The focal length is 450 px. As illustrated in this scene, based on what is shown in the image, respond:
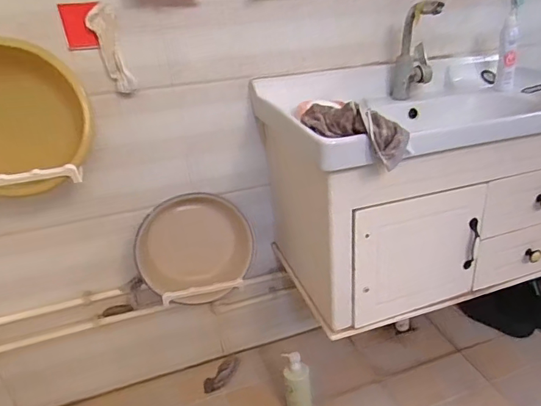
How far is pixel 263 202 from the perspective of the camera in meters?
1.327

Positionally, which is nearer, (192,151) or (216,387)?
(192,151)

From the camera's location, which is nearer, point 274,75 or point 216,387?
point 274,75

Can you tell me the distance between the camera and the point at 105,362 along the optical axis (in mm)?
1453

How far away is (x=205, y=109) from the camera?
120.1cm

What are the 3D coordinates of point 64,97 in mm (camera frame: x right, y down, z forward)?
(-444, -226, 1050)

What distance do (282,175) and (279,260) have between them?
1.238 feet

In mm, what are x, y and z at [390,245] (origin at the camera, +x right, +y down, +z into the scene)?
(264, 93, 955)

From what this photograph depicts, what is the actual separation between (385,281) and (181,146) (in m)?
0.636

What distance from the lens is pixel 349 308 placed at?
97.8cm

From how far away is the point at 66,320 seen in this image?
1304mm

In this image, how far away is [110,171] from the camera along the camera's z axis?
1186 millimetres

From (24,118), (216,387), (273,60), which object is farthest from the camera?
(216,387)

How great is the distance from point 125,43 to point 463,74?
3.034ft

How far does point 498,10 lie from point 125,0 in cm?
99.0

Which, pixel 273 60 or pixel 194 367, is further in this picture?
pixel 194 367

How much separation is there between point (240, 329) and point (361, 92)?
0.877 metres

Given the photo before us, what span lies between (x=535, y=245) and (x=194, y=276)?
92.1 cm

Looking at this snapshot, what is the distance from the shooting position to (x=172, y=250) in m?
1.229

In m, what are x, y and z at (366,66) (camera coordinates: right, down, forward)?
(0.268, -0.372, 1.234)

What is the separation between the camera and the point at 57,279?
1.263 metres

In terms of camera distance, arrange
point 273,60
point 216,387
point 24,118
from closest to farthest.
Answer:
point 24,118
point 273,60
point 216,387

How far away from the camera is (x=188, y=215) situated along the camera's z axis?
3.983ft
